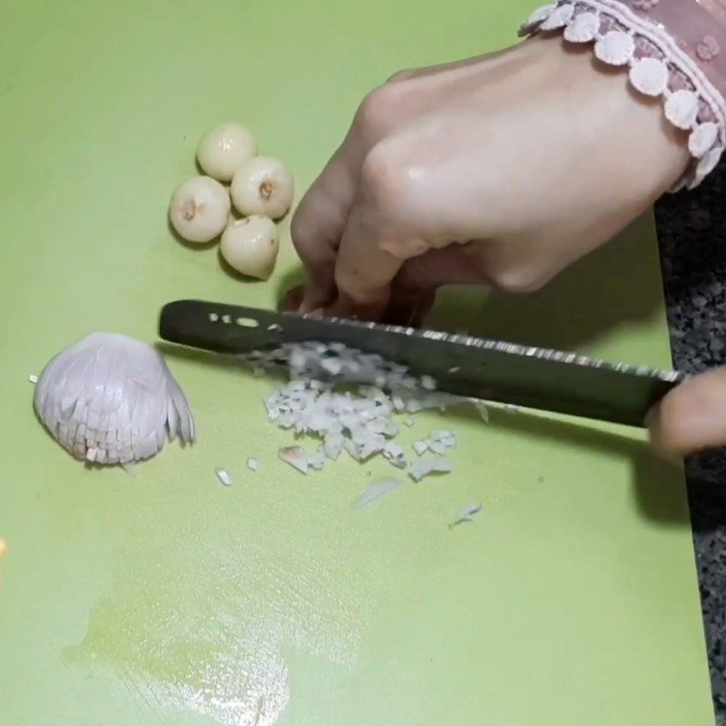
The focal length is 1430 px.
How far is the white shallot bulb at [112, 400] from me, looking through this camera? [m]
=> 0.493 metres.
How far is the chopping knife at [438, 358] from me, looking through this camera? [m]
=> 0.492 metres.
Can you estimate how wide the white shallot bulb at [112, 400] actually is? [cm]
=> 5.5 centimetres.
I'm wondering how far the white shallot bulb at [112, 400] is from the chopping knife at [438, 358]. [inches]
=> 4.5 inches.
